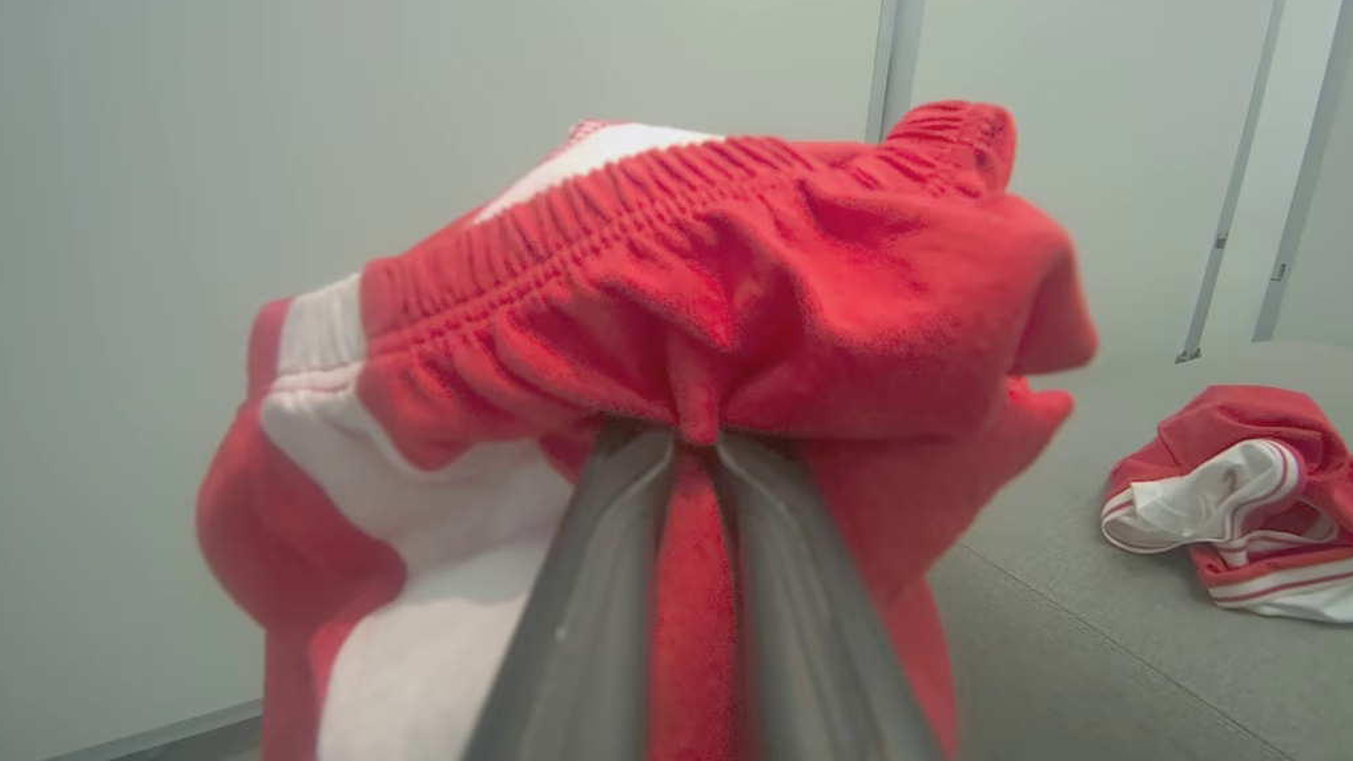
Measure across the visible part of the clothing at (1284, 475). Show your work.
Physical span ~ 14.6 cm
Edge pixels: (1270, 613), (1293, 391)
Span in pixels = sqrt((1293 - 1270)**2 + (613 - 391)**2) = 223 px
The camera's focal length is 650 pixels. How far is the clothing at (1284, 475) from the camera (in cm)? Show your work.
Distance from the camera = focal length * physical span / span in pixels = 650 * 14.6 / 223 = 42.6 cm
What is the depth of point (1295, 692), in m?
0.358
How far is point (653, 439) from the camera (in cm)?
7.8
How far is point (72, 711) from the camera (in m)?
0.529
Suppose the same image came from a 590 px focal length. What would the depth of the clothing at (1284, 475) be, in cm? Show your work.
Distance from the camera = focal length * physical span / span in pixels = 590 * 14.6 / 223 = 38.6 cm
